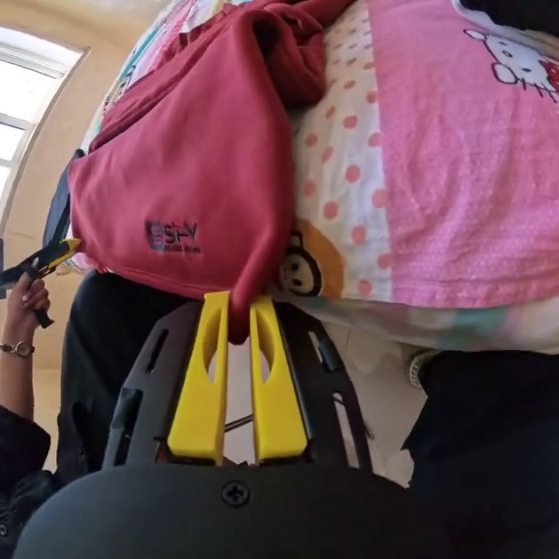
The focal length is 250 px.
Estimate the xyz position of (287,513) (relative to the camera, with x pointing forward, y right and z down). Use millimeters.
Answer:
(37, 4, 47)

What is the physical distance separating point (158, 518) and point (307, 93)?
21.2cm

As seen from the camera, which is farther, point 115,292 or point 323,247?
point 115,292

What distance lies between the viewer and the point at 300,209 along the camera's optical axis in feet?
0.49

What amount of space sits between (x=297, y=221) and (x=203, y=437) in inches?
4.99

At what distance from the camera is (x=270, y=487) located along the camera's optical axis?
42 mm

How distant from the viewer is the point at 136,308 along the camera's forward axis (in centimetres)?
42.3

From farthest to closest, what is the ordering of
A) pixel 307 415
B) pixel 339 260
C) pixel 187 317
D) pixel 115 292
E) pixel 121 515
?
pixel 115 292 → pixel 339 260 → pixel 187 317 → pixel 307 415 → pixel 121 515

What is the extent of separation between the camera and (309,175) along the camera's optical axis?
0.480 feet

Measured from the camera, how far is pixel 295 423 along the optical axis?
0.06m

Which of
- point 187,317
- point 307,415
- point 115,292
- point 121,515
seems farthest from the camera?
point 115,292

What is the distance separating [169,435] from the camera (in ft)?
0.18

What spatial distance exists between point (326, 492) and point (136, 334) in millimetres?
442

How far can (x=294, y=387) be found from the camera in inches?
2.97

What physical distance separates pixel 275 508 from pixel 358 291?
0.12m

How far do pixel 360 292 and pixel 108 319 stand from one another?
16.84 inches

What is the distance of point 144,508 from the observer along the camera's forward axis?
0.03 metres

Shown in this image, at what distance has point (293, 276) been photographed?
6.32 inches

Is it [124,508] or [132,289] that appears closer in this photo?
[124,508]

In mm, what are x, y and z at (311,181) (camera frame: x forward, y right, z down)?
(146, 20, -58)

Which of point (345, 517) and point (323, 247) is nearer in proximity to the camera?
point (345, 517)

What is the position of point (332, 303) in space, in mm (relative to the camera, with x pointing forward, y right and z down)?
(161, 35, 15)
